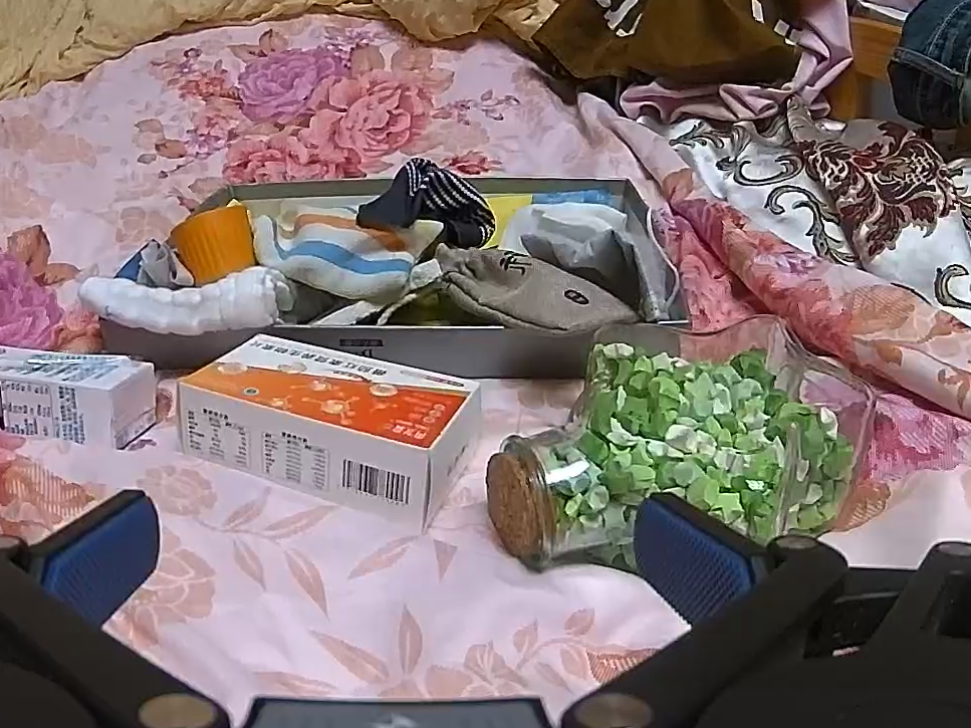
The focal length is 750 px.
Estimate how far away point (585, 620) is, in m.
0.27
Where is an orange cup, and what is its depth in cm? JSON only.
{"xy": [215, 239], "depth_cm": 42.8}
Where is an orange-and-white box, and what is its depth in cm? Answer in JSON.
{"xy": [328, 420], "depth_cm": 32.2}
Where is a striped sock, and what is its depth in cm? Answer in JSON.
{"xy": [328, 249], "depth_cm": 42.9}
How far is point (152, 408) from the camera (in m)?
0.39
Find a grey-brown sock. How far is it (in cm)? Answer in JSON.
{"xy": [539, 291], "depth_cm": 39.2}
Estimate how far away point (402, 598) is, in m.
0.28
